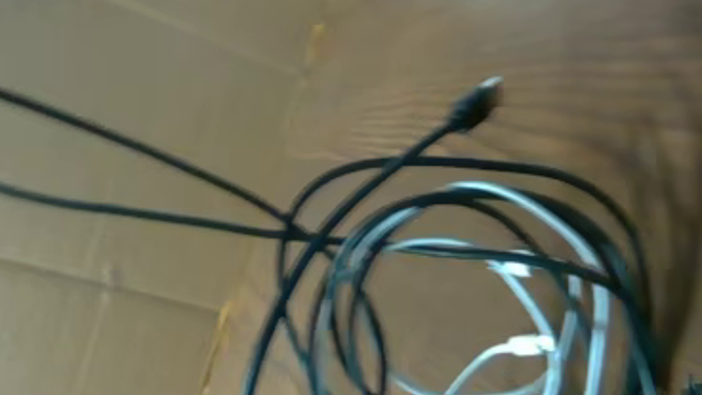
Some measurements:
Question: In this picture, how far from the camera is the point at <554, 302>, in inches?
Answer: 12.9 in

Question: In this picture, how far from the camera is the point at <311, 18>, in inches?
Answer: 37.0 in

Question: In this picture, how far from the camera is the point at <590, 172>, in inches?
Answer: 13.2 in

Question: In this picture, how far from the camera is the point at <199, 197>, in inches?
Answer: 35.4 in

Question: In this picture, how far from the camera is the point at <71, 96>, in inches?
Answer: 32.8 in

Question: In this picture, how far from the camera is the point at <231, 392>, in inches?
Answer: 31.6 in

